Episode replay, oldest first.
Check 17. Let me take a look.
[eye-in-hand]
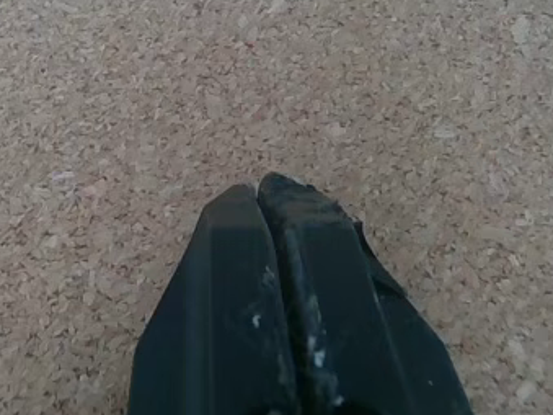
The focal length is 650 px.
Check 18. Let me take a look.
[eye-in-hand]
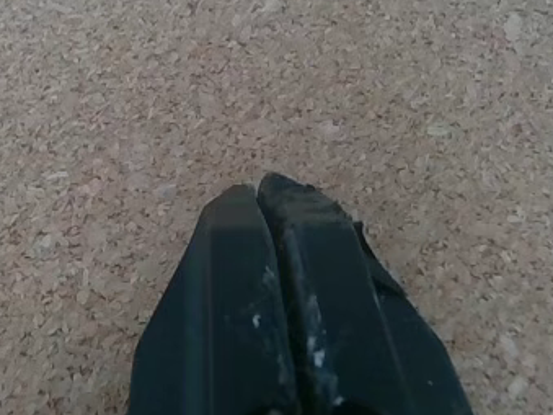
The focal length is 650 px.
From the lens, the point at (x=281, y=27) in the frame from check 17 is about 133 millimeters away.
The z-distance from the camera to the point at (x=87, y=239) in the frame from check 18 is 105 millimeters.
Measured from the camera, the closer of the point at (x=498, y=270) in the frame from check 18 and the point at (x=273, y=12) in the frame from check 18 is the point at (x=498, y=270) in the frame from check 18.
